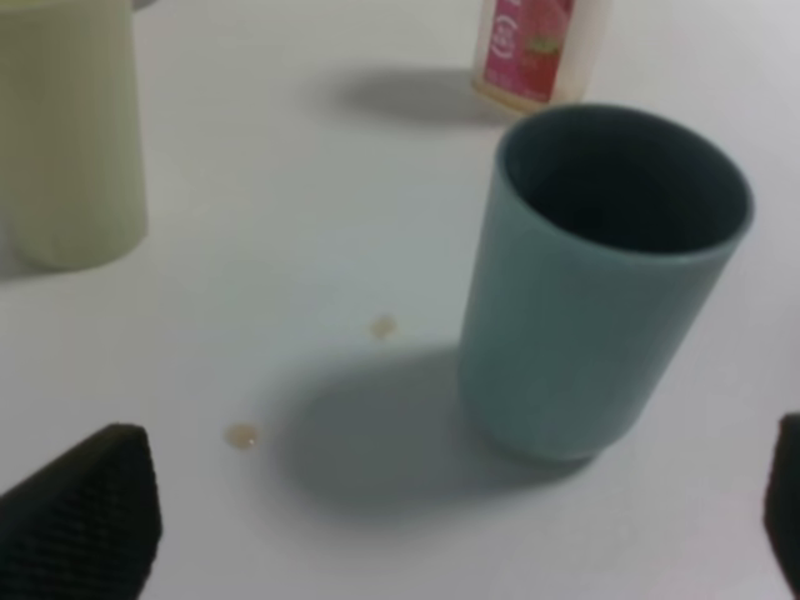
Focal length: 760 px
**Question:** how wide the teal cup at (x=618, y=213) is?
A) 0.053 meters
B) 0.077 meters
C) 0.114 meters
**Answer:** B)

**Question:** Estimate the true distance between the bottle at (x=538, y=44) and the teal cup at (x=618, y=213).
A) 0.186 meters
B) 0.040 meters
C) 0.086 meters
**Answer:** A)

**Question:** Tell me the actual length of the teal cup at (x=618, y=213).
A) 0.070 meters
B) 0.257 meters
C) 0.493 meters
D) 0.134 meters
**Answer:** D)

